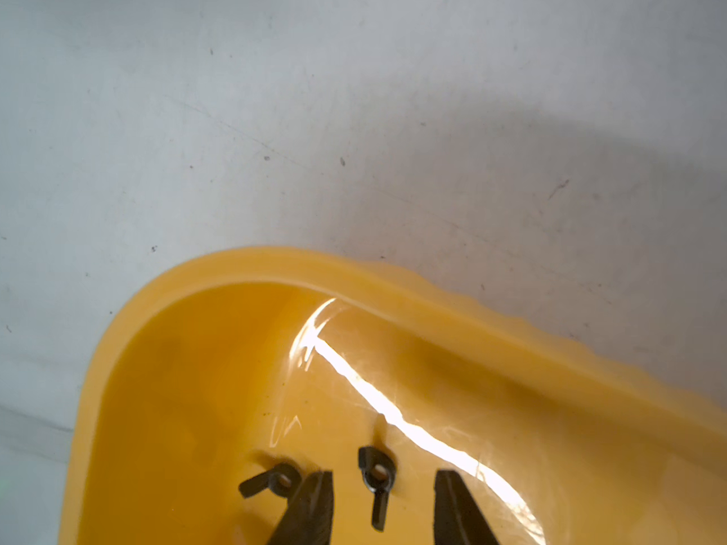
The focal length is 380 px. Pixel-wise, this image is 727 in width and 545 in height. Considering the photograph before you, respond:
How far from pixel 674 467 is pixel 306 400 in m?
0.12

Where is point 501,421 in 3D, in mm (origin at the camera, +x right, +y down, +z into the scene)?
(44, 44, 117)

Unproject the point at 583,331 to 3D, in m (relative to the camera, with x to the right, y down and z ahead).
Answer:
(0.065, 0.016, 0.107)

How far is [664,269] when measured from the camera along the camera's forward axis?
3.84 inches

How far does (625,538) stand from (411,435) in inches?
2.77

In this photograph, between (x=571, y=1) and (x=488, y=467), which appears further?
(x=488, y=467)

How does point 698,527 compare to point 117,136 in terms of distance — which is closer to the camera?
point 698,527

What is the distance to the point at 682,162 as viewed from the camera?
93 millimetres

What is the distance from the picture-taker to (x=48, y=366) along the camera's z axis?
0.18m

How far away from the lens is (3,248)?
0.580 feet

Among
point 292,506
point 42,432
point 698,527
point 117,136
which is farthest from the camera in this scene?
point 42,432

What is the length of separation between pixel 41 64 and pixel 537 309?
0.655ft

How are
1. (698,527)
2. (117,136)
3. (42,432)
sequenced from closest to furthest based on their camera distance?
(698,527)
(117,136)
(42,432)

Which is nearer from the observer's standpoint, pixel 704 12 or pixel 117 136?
pixel 704 12

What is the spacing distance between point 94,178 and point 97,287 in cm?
4.1

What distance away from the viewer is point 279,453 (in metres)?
0.15

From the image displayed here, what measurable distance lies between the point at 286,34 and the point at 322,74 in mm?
17

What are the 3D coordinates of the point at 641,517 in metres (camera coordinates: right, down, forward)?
(0.083, 0.068, 0.107)

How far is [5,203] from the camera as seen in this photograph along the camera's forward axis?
0.17 m

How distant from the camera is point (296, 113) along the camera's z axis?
125mm

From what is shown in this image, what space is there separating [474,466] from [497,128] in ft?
0.33

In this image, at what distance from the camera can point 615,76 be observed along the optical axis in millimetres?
95

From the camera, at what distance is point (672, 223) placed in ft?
0.31
